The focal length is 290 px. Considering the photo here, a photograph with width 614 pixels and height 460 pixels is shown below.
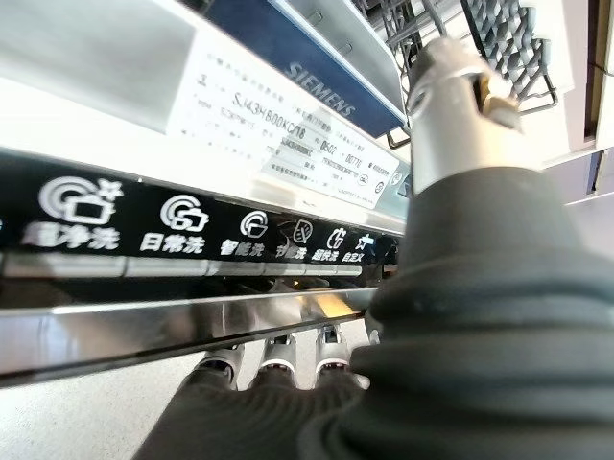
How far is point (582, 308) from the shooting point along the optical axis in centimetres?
4.2

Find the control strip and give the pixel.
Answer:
(145, 241)
